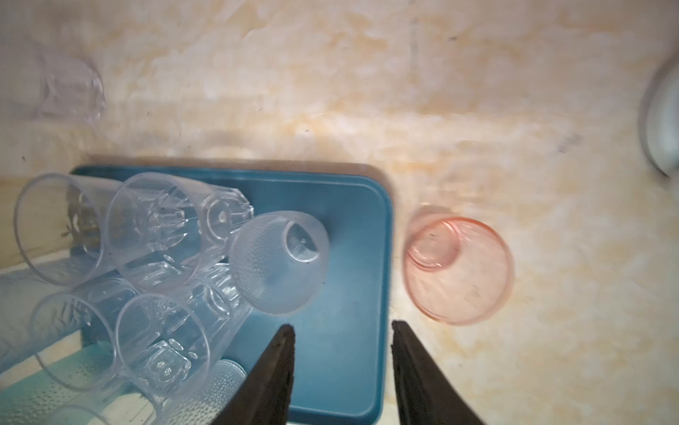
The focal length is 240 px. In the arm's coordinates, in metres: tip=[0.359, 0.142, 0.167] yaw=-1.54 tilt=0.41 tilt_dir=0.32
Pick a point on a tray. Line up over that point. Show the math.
Tray: at (340, 326)
Going straight down, the gripper lands at: (360, 249)
Error right in the image ≈ -0.022 m
Error up in the image ≈ -0.082 m
Image right, in the arm's axes = (cos(yaw), sin(yaw)) = (cos(-1.54), sin(-1.54)) = (0.031, -1.000)
Image up, in the arm's axes = (-sin(yaw), cos(yaw)) = (1.000, 0.031)
Move = error right · image right + error up · image up = -0.022 · (0.031, -1.000) + (-0.082) · (1.000, 0.031) = (-0.083, 0.019) m
Goal = tip + move = (0.359, 0.142) + (-0.083, 0.019) = (0.276, 0.161) m
Length of the move = √((-0.083)² + 0.019²) = 0.085 m
Lined up before moving (within 0.02 m)? 0.085 ≥ 0.02, so no
